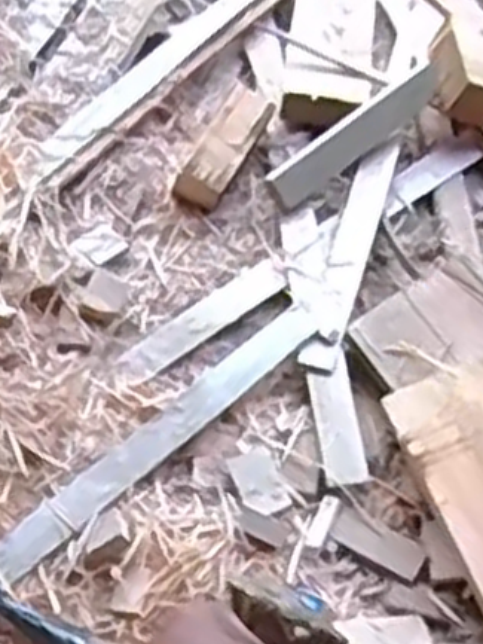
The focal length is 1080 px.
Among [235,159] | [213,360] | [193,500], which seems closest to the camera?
[193,500]

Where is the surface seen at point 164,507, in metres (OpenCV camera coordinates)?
(-0.057, 0.138, 0.796)

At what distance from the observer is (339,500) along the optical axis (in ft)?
2.679

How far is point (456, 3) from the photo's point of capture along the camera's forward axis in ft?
3.817

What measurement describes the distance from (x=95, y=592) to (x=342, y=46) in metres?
0.610

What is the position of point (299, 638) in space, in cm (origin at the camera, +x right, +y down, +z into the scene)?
(2.6, 14.0, 47.0)

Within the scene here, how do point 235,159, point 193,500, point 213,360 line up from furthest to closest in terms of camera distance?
point 235,159
point 213,360
point 193,500

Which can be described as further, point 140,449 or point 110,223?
point 110,223

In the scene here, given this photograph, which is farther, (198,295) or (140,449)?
(198,295)

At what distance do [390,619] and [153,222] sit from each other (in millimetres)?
406

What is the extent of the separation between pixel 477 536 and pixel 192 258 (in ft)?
1.140

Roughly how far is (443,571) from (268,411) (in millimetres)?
182

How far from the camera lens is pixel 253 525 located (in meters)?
0.793

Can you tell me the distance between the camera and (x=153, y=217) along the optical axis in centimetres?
97.4

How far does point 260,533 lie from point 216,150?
14.30 inches

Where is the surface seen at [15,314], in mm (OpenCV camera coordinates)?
(-184, -6, 878)

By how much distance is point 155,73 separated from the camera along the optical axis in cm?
106.1

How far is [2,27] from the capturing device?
105.6cm

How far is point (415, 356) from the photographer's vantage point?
2.867 feet

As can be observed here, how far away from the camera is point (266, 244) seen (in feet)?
3.188

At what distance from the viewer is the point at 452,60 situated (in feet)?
3.456

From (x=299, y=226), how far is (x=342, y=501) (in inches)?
10.77
